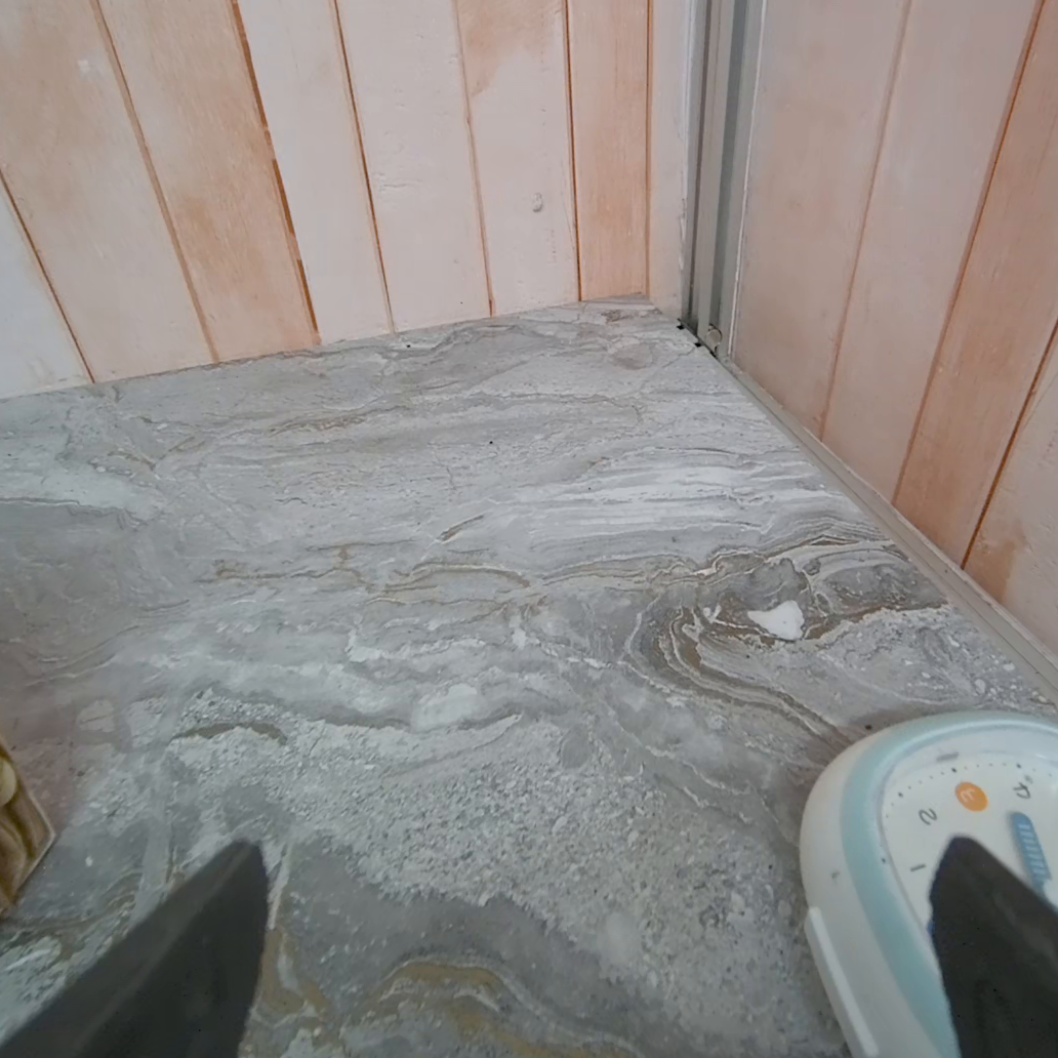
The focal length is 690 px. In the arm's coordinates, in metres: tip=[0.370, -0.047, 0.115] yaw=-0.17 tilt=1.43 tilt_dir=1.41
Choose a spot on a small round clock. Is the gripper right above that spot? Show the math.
Small round clock: at (1004, 777)
Going straight down, the gripper lands: below the picture
Error right in the picture ≈ 0.105 m
Error up in the picture ≈ 0.058 m
Picture right, in the arm's axes = (cos(yaw), sin(yaw)) = (cos(-0.17), sin(-0.17)) = (0.986, -0.169)
Picture up, in the arm's axes = (-sin(yaw), cos(yaw)) = (0.169, 0.986)
Move = error right · picture right + error up · picture up = 0.105 · (0.986, -0.169) + 0.058 · (0.169, 0.986) = (0.113, 0.039) m
Goal = tip + move = (0.370, -0.047) + (0.113, 0.039) = (0.483, -0.008) m
Distance to move = √(0.113² + 0.039²) = 0.120 m
Lined up (within 0.02 m)? 0.120 ≥ 0.02, so no
